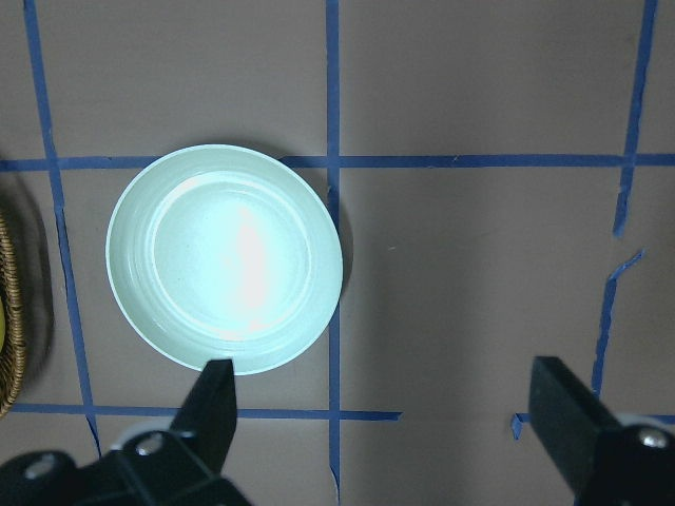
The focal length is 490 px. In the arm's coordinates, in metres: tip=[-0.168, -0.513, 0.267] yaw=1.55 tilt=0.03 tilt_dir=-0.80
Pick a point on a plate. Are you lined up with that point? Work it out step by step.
Plate: at (224, 257)
Where the gripper would land: (373, 225)
Error right in the image ~ -0.129 m
Error up in the image ~ -0.025 m
Image right, in the arm's axes = (cos(yaw), sin(yaw)) = (cos(1.55), sin(1.55)) = (0.021, 1.000)
Image up, in the arm's axes = (-sin(yaw), cos(yaw)) = (-1.000, 0.021)
Move = error right * image right + error up * image up = -0.129 * (0.021, 1.000) + (-0.025) * (-1.000, 0.021) = (0.022, -0.130) m
New position = tip + move = (-0.168, -0.513) + (0.022, -0.130) = (-0.146, -0.643) m
Distance to move = sqrt(0.022**2 + (-0.130)**2) = 0.132 m
Lined up (within 0.02 m)? 0.132 >= 0.02, so no
